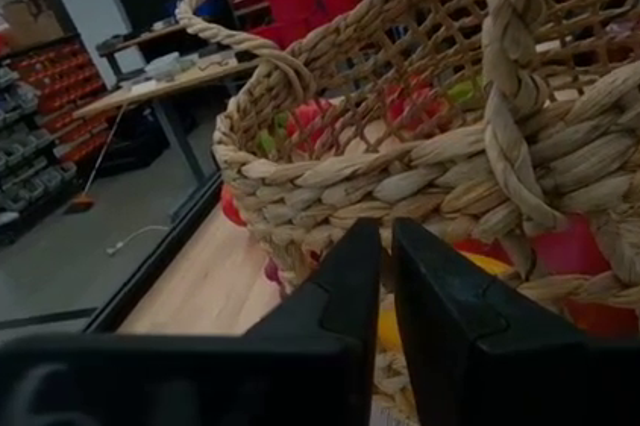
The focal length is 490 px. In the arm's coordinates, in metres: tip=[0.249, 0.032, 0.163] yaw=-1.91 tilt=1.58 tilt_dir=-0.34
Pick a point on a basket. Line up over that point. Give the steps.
Basket: pixel (466, 170)
Where the gripper would land: (393, 244)
Error right in the picture ~ 0.020 m
Error up in the picture ~ 0.008 m
Picture right, in the arm's axes = (cos(yaw), sin(yaw)) = (cos(-1.91), sin(-1.91)) = (-0.333, -0.943)
Picture up, in the arm's axes = (-sin(yaw), cos(yaw)) = (0.943, -0.333)
Move = error right * picture right + error up * picture up = 0.020 * (-0.333, -0.943) + 0.008 * (0.943, -0.333) = (0.001, -0.022) m
New position = tip + move = (0.249, 0.032) + (0.001, -0.022) = (0.250, 0.010) m
Length of the move = sqrt(0.001**2 + (-0.022)**2) = 0.022 m
Lined up before the move (within 0.02 m)? 0.022 >= 0.02, so no
